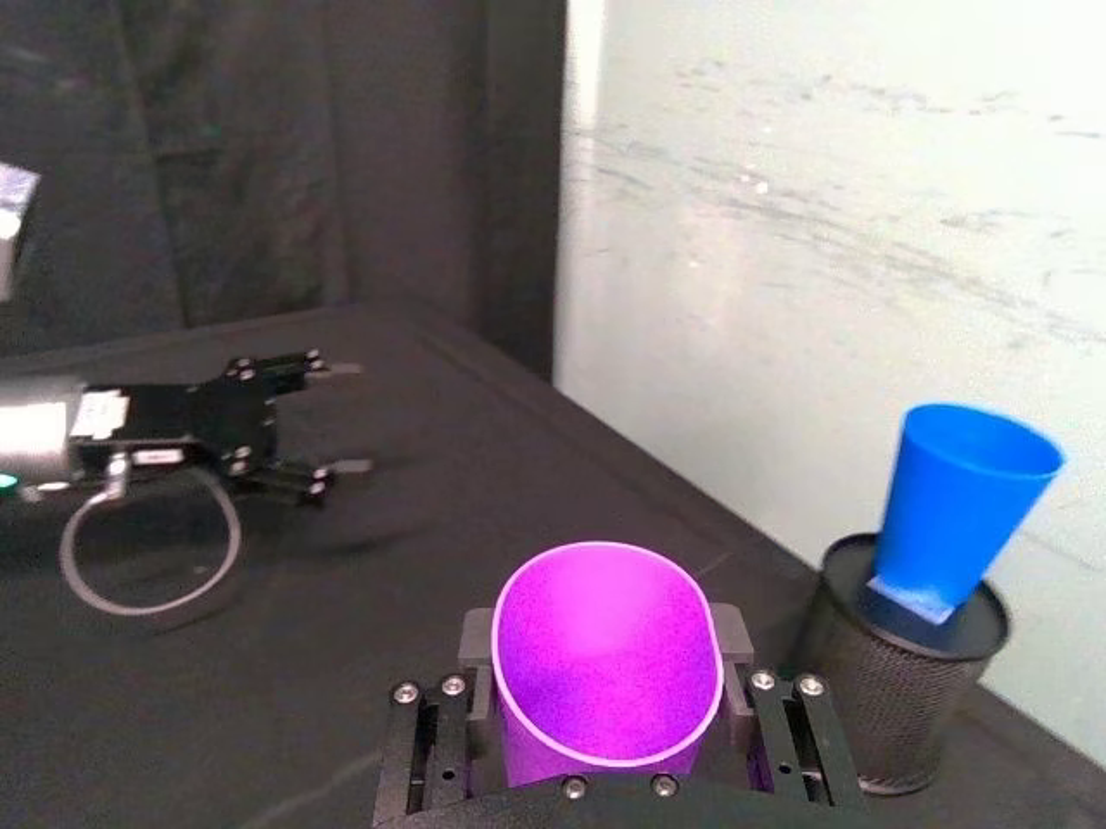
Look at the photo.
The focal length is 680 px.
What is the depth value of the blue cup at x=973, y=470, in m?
roughly 0.274 metres
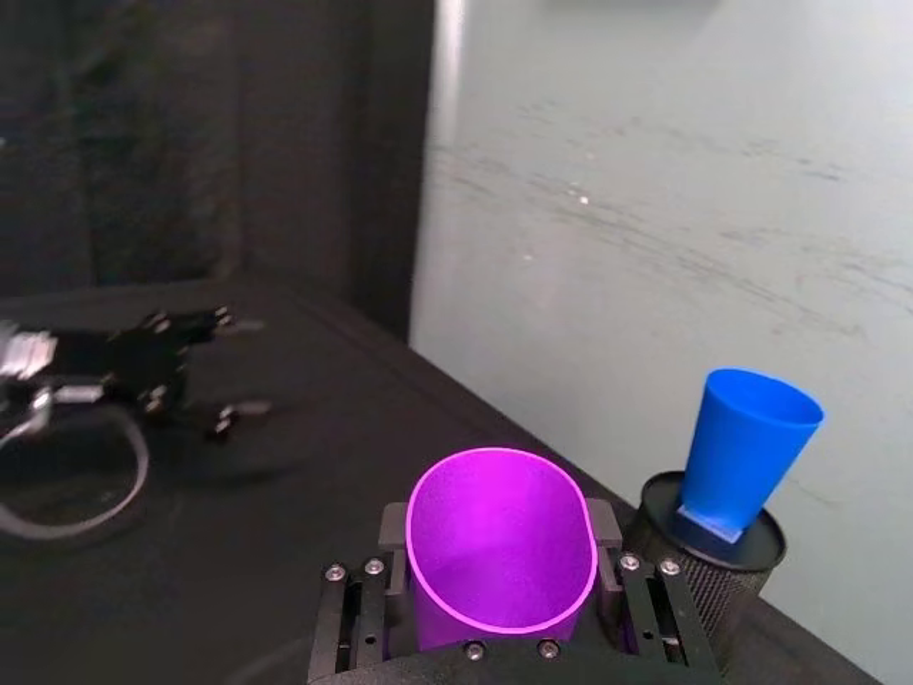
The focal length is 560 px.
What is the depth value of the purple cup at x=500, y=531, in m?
roughly 0.174 metres
